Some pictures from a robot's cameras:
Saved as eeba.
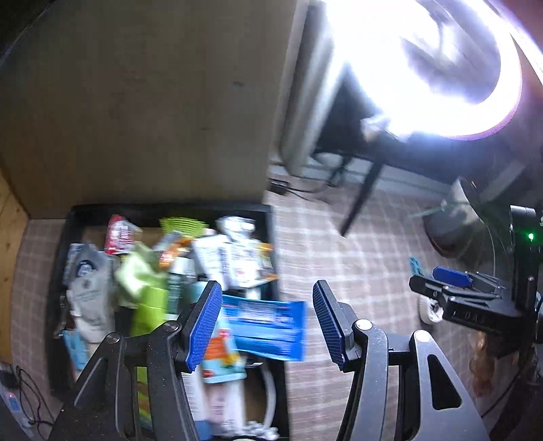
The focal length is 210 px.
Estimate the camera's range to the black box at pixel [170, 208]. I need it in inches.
10.6 inches

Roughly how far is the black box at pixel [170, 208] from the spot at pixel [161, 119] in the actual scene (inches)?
4.9 inches

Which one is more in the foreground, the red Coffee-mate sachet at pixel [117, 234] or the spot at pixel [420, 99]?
The spot at pixel [420, 99]

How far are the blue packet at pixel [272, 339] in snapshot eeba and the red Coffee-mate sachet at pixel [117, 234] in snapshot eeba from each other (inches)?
10.1 inches

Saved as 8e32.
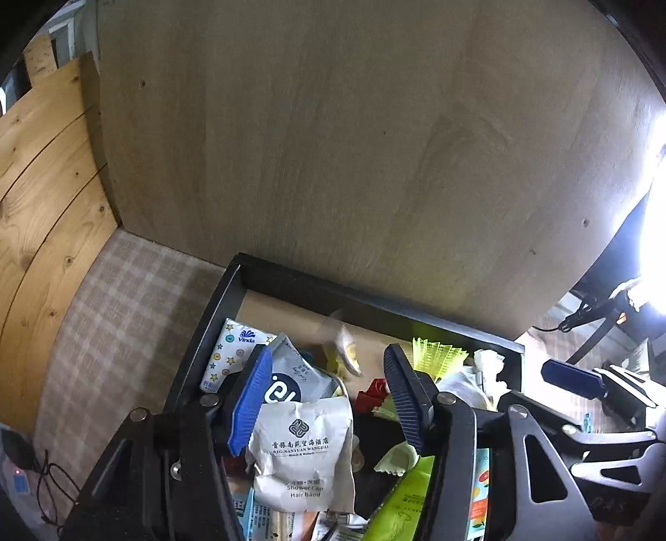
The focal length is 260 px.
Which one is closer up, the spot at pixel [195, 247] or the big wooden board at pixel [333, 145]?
The big wooden board at pixel [333, 145]

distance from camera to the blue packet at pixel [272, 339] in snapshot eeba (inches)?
7.5 inches

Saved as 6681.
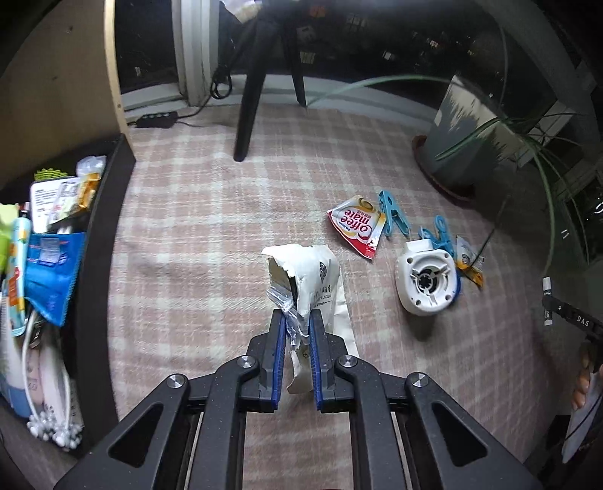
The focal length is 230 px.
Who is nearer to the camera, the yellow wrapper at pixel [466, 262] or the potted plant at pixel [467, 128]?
The potted plant

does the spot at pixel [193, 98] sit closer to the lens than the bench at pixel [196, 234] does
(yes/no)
No

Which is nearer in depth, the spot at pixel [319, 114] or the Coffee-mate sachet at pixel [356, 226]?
The Coffee-mate sachet at pixel [356, 226]

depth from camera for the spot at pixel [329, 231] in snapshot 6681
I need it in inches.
8.9 inches

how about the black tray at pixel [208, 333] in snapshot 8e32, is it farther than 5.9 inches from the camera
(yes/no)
Yes

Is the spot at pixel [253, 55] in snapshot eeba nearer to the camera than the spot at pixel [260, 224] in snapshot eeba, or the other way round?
The spot at pixel [253, 55] in snapshot eeba

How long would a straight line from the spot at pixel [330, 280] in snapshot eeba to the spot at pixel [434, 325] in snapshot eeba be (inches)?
10.0 inches

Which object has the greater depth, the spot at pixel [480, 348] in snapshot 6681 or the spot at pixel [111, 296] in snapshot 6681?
The spot at pixel [480, 348] in snapshot 6681

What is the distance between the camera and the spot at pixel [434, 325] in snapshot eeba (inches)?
11.0 inches

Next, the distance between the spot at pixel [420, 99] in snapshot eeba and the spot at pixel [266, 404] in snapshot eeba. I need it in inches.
17.5 inches

